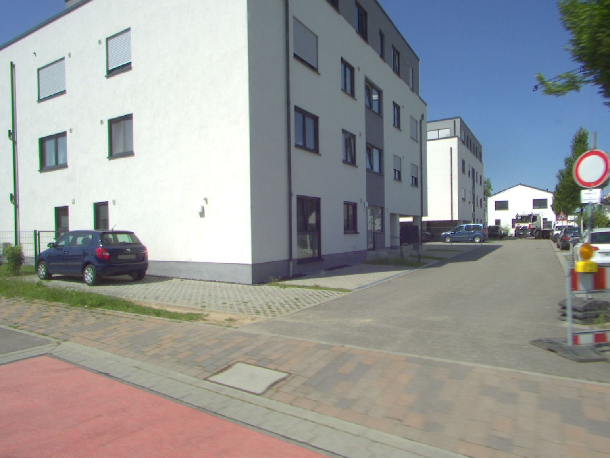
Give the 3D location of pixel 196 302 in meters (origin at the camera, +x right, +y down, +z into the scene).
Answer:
(-2.30, 1.49, 8.28)

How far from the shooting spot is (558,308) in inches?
294

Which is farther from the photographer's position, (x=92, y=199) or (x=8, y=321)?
(x=92, y=199)

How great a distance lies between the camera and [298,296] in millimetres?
8898

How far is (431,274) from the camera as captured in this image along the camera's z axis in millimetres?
12893

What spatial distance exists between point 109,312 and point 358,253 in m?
11.6

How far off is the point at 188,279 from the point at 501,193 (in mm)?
60438

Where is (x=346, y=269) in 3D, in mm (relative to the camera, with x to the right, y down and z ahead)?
(1526, 1444, 14278)

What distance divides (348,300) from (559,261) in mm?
13986

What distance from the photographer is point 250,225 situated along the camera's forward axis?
1097 cm

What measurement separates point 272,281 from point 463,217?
33447mm

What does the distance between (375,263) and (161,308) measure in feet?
33.5

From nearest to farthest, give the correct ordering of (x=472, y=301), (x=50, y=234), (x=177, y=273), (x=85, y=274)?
1. (x=472, y=301)
2. (x=85, y=274)
3. (x=177, y=273)
4. (x=50, y=234)

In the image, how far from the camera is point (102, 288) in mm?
10207

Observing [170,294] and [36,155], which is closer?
[170,294]

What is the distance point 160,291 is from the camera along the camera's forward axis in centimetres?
965

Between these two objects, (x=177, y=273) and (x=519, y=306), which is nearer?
(x=519, y=306)

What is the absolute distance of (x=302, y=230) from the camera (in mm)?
13369

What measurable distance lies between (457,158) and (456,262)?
23331 millimetres

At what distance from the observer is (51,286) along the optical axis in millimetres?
10283

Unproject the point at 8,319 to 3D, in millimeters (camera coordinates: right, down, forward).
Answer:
(-5306, 1566, 7037)

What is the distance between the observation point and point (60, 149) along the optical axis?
54.3ft

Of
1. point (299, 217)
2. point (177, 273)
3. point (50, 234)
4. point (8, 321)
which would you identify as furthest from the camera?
point (50, 234)
